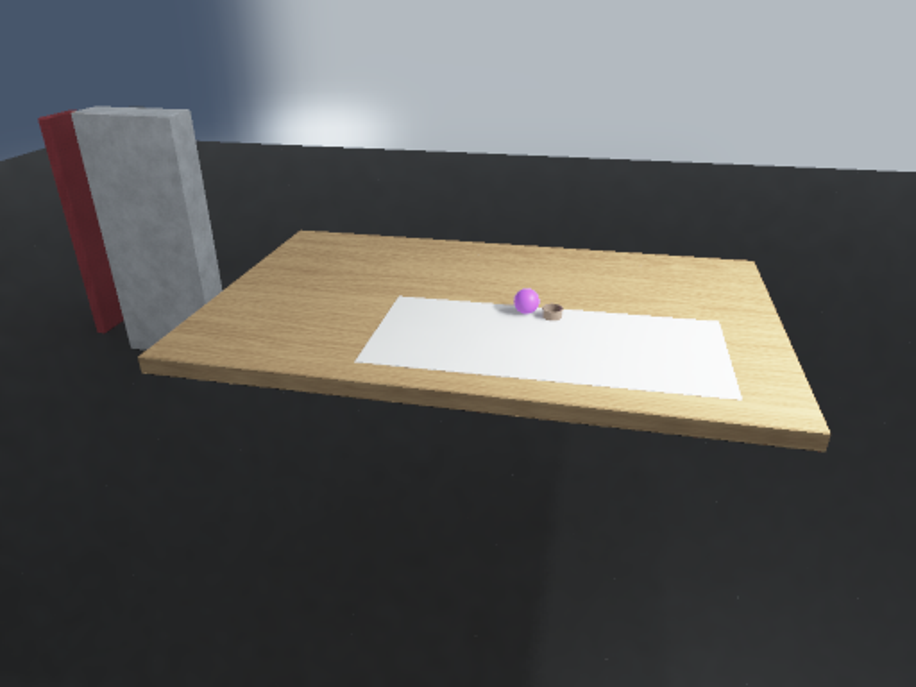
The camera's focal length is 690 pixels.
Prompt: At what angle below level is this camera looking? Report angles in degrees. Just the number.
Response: 28

